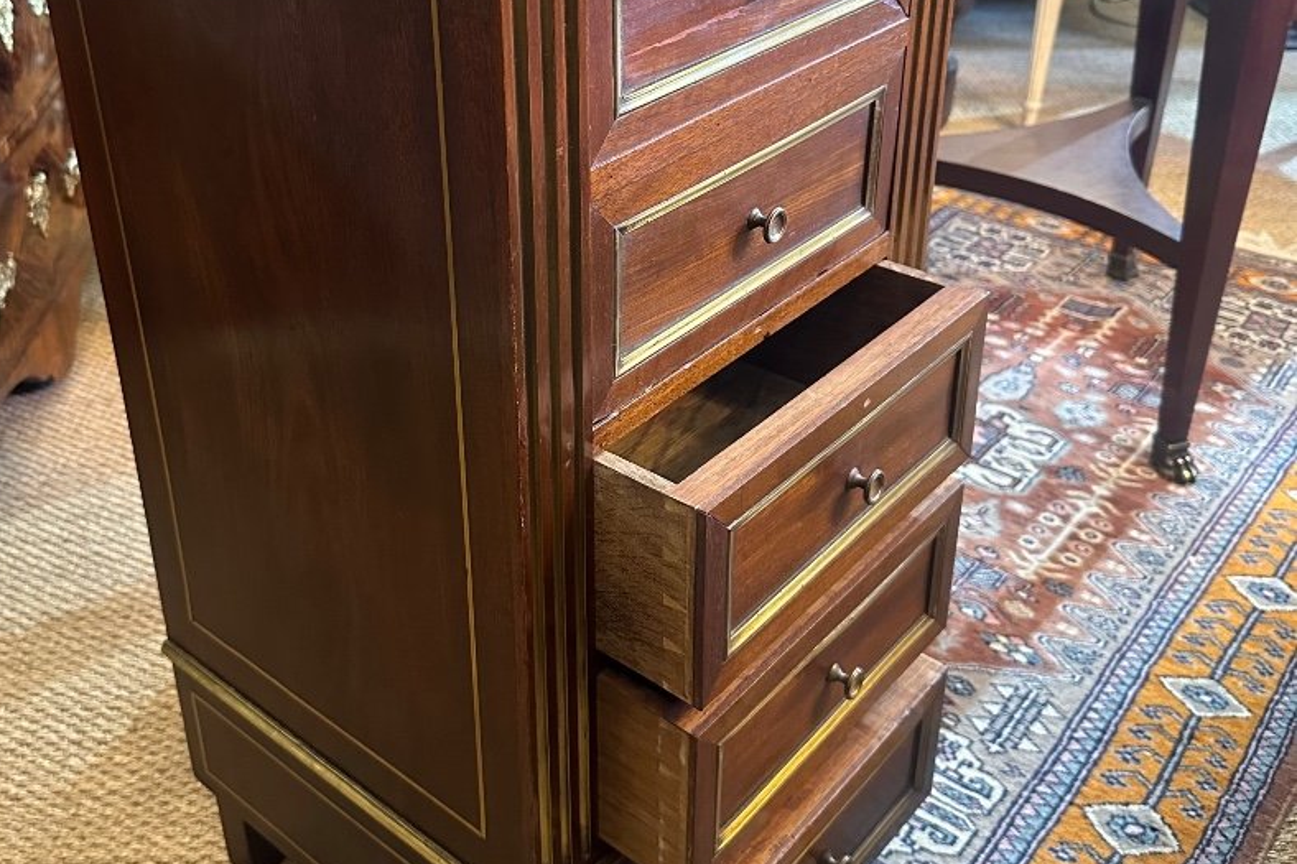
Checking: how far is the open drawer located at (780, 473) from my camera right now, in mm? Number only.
1110
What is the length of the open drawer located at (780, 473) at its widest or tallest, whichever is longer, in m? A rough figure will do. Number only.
0.31
